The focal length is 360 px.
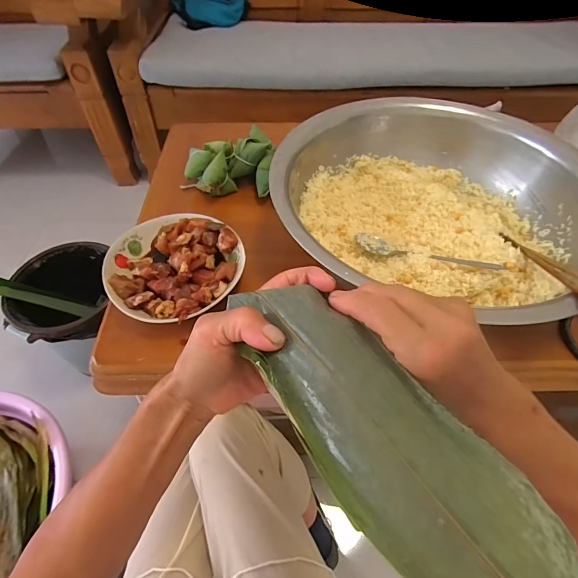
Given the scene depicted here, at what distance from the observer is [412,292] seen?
0.212 metres

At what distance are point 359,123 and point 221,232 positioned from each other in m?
0.278

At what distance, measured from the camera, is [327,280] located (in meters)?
0.242

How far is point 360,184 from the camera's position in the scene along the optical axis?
22.39 inches

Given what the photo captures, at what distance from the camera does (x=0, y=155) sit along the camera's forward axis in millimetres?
1534

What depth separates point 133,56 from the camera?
981mm

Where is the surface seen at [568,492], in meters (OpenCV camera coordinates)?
(0.156, 0.114, 0.209)

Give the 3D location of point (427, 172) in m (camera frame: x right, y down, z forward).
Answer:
(0.227, -0.191, 0.593)

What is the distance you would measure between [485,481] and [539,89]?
1.257 metres

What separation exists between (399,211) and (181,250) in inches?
12.88

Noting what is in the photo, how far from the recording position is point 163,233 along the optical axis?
51.3 cm

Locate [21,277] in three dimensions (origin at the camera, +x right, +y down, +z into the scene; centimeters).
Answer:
(-55.2, -2.5, 74.0)

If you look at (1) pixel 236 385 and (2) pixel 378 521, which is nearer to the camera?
(2) pixel 378 521

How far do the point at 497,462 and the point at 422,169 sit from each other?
0.532m

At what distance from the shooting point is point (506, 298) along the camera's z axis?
427 millimetres

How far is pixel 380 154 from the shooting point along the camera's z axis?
60.7 centimetres

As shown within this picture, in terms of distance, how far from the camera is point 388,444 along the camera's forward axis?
0.561 ft

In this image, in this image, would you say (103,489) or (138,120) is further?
(138,120)

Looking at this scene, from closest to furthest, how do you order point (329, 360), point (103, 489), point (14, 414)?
point (329, 360)
point (103, 489)
point (14, 414)

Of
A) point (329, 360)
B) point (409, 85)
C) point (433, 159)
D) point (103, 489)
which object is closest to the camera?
point (329, 360)

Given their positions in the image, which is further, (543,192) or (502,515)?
(543,192)

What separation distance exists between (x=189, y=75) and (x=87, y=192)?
624mm

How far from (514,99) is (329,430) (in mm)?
1190
